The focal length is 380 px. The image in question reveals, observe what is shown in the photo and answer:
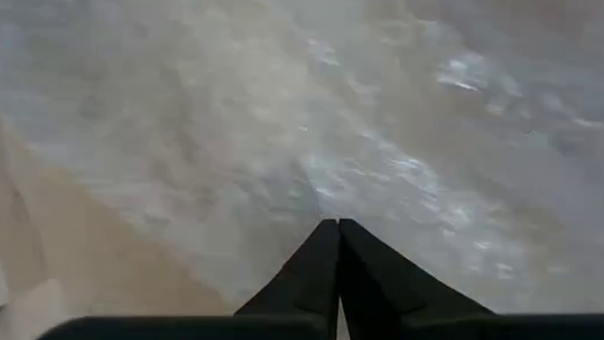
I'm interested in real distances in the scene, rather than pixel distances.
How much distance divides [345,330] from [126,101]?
4.05 inches

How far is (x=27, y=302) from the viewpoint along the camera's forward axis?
0.116 m

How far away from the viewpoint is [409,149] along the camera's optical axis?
0.384ft

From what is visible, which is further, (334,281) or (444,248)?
(444,248)

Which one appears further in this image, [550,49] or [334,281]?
[550,49]

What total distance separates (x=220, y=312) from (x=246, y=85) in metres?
0.073

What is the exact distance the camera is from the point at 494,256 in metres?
0.109

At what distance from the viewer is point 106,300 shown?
0.115 meters

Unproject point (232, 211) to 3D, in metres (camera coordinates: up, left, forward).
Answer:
(-0.013, 0.022, 0.118)

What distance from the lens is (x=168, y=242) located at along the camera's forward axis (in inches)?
4.61

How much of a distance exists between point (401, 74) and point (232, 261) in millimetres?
80

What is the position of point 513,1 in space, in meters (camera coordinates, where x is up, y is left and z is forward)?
(0.056, -0.071, 0.124)

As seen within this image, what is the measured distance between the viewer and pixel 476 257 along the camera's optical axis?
110 mm

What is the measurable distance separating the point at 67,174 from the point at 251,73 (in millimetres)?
69

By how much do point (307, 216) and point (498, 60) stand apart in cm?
8.0

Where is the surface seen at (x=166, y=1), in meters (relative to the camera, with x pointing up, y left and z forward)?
(0.060, 0.049, 0.136)

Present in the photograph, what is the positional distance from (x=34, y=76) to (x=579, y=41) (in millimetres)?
186

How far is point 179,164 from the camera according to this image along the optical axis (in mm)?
123

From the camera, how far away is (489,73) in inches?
4.72

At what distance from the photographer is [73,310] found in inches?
4.52
